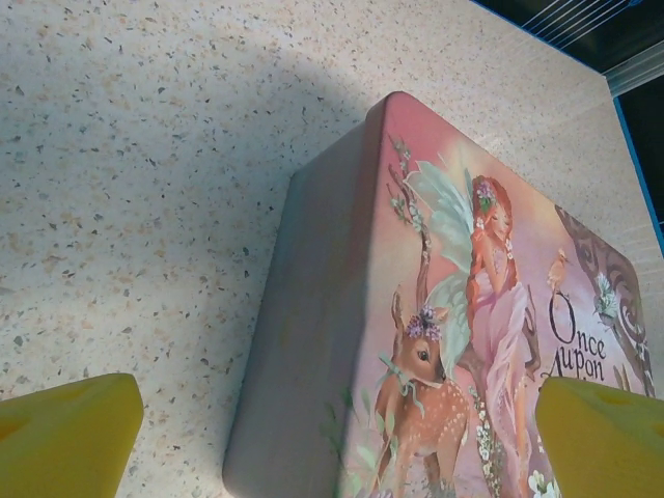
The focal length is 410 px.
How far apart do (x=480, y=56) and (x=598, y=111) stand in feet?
0.973

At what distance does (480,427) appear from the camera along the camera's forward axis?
0.153m

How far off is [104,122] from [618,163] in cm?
66.9

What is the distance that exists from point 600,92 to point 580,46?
8.0 cm

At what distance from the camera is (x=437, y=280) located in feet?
0.513

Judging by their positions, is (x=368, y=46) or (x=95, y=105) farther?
(x=368, y=46)

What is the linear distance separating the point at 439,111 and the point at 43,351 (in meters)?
0.319

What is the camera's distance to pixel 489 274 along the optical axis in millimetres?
179

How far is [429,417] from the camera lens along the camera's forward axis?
0.138m

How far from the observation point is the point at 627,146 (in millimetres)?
633

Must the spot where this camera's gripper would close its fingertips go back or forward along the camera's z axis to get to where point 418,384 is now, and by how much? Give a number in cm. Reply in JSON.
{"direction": "forward", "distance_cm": 4.5}

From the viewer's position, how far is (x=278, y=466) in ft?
0.461

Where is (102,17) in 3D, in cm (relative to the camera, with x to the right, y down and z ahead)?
(-11.1, -11.2, 19.4)

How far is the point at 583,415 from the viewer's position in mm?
78

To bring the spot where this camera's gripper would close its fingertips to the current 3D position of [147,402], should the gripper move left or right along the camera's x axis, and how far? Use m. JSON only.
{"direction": "left", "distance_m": 0.077}

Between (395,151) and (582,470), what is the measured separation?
120 mm

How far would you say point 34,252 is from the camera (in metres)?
0.156

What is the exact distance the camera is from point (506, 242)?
0.195m

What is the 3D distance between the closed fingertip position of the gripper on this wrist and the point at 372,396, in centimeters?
3.6

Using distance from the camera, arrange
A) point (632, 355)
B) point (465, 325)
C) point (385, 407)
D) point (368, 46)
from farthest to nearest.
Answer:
point (368, 46) → point (632, 355) → point (465, 325) → point (385, 407)

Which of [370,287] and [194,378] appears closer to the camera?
[370,287]

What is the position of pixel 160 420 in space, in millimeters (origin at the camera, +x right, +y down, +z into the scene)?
(-72, 72, 167)

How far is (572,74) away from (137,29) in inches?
23.00

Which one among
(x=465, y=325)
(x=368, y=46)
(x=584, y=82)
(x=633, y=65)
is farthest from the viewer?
(x=633, y=65)

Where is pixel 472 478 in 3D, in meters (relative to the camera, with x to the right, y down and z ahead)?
(0.051, 0.083, 0.144)

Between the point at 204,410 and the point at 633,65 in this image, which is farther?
the point at 633,65

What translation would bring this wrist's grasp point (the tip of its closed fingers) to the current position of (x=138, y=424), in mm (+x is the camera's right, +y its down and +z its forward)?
(-47, 7, 1)
